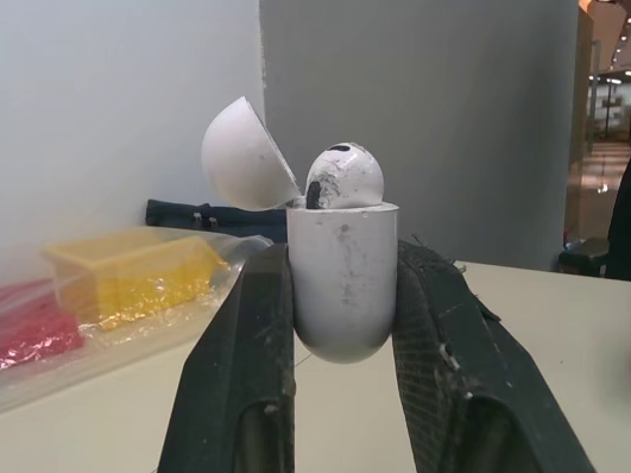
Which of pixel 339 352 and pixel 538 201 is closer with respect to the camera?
pixel 339 352

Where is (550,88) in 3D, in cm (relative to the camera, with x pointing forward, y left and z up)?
(88.1, -44.7, 28.1)

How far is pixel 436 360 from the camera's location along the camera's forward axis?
6.5cm

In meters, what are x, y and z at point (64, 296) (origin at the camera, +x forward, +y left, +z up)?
(0.460, 0.251, -0.060)

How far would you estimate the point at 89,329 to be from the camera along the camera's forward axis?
0.428 metres

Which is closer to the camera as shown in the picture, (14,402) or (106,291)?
(14,402)

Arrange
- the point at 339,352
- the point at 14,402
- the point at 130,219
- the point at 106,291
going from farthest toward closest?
the point at 130,219 → the point at 106,291 → the point at 14,402 → the point at 339,352

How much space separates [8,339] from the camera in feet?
1.267

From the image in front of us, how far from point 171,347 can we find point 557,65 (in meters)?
0.853

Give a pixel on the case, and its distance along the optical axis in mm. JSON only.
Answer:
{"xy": [340, 278], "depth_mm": 79}

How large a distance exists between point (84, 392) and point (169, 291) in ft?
0.440

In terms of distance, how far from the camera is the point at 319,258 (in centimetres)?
7.9

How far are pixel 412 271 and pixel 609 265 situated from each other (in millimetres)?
995

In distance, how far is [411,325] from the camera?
7.6 cm

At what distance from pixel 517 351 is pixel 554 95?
38.26 inches

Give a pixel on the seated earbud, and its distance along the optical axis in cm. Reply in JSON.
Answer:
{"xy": [345, 175], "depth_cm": 8.2}

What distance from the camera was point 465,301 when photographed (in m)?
0.072

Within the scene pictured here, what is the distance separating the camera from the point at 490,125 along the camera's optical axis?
2.826 feet

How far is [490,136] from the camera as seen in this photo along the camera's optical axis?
2.846ft
